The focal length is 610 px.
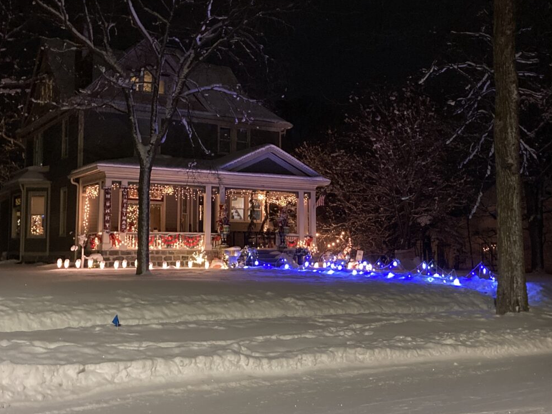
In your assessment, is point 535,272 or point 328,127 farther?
point 328,127

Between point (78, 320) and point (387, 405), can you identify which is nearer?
point (387, 405)

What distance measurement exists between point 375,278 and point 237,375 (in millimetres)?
10980

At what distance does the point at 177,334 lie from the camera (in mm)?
9210

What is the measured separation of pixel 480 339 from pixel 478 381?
8.29 feet

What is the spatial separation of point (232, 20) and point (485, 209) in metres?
15.2

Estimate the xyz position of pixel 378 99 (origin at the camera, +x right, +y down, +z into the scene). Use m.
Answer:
(4.91, -5.15, 29.04)

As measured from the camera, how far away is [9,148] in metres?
30.0

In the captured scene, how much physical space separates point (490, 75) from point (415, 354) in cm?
857

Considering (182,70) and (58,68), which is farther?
(58,68)

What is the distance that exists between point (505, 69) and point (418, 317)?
5.37 metres

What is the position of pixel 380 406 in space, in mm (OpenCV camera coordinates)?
(1108, 2117, 6431)

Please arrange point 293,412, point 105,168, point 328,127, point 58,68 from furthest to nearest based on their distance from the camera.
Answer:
point 328,127 → point 58,68 → point 105,168 → point 293,412

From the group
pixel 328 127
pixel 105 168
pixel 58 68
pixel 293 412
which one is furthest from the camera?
pixel 328 127

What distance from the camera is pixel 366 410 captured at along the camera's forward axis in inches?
246

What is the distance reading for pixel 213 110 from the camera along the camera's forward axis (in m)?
25.5

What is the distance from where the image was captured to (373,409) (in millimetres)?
6285

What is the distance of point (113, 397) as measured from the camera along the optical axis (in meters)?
6.68

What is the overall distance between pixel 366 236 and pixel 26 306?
2094 centimetres

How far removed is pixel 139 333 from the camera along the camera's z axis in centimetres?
914

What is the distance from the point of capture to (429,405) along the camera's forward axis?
21.2 ft

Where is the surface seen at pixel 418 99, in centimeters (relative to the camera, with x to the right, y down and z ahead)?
(645, -484, 2733)

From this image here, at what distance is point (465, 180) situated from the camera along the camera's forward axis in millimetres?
27415
